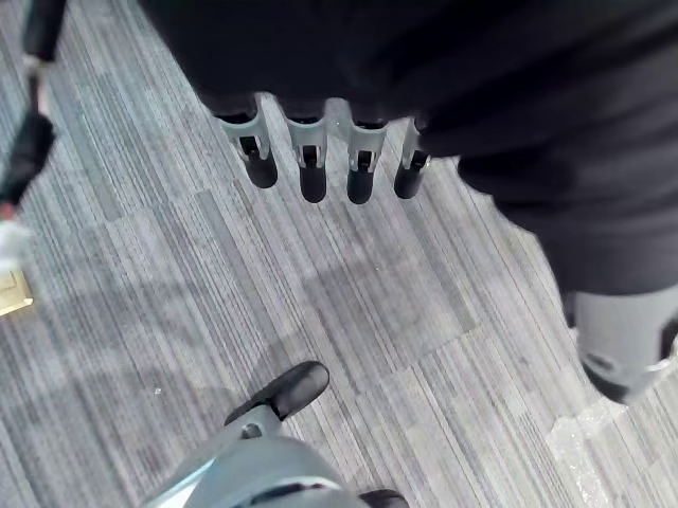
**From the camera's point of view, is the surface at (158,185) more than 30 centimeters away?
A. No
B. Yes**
B

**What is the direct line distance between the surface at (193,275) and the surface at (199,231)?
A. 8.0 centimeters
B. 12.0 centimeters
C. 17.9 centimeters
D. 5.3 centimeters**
A

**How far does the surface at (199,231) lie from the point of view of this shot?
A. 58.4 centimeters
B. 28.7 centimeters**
A

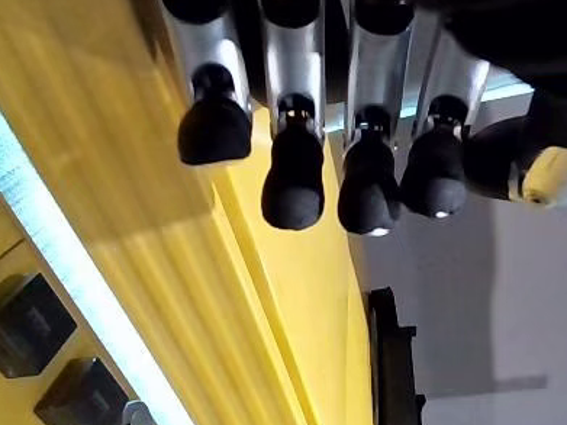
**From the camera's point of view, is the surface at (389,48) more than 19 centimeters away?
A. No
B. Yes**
A

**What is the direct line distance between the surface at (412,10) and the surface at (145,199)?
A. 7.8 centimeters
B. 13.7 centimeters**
A

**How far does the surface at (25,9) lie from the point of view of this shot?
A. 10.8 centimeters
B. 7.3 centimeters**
A

